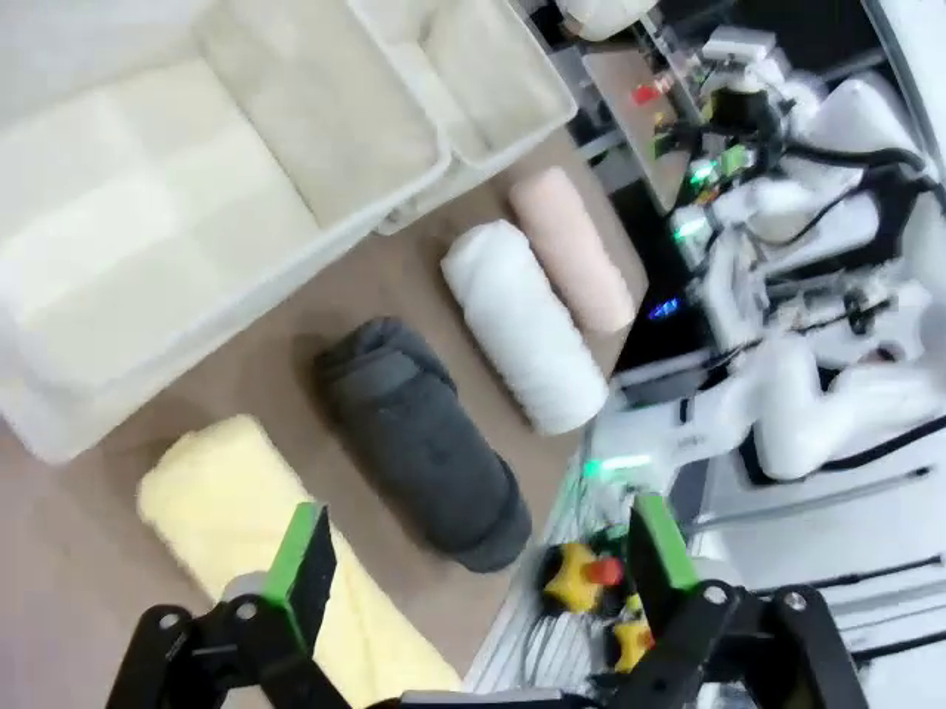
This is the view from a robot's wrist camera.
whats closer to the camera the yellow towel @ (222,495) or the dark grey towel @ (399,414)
The yellow towel is closer to the camera.
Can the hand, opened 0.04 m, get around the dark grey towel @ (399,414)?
No.
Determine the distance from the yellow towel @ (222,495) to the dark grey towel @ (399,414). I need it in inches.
The distance is about 5.4 in.
